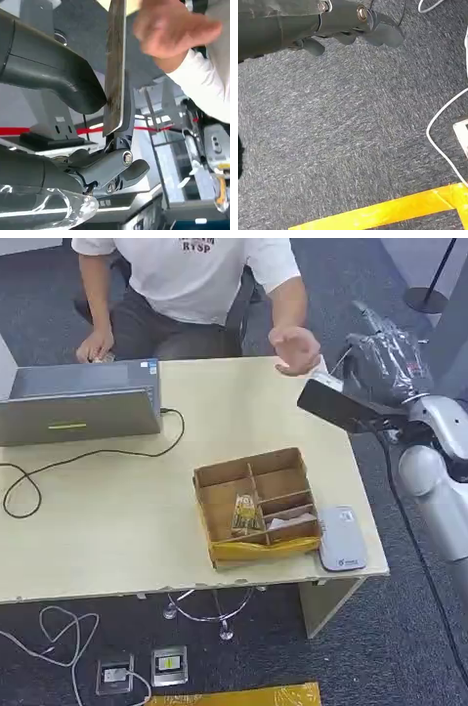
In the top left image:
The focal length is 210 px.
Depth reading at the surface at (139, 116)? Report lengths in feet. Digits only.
19.1

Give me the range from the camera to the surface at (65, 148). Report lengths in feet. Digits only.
3.5

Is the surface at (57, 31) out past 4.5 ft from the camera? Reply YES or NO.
YES

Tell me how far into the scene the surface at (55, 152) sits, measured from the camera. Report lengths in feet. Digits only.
3.3

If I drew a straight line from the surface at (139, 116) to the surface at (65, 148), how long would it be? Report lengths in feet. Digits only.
15.9

